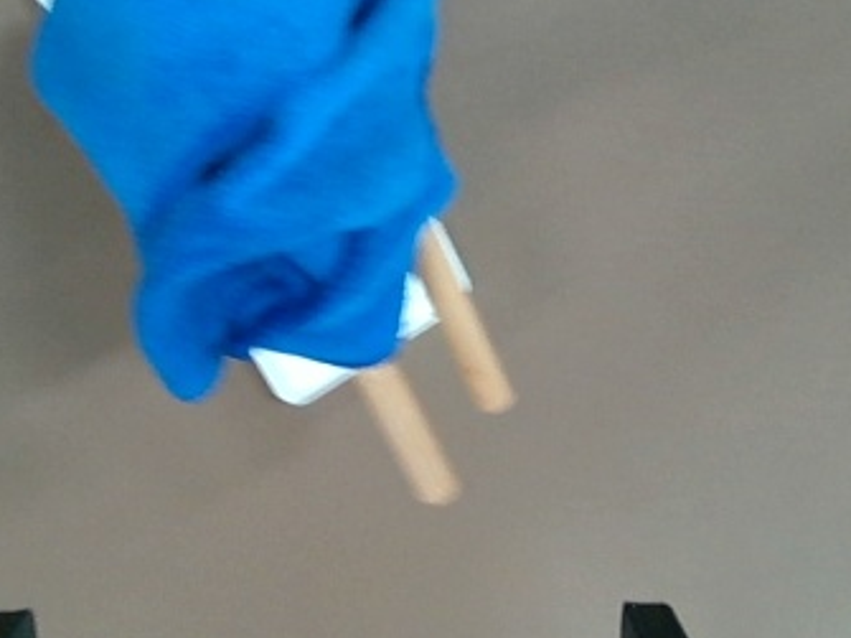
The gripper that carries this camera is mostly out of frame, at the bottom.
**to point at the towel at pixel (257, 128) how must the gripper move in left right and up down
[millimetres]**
26 to the left, 86 up

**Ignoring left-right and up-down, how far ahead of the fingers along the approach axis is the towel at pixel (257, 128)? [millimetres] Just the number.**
99

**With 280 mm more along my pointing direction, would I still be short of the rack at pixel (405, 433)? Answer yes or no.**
no

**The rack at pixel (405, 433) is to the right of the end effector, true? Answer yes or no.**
yes

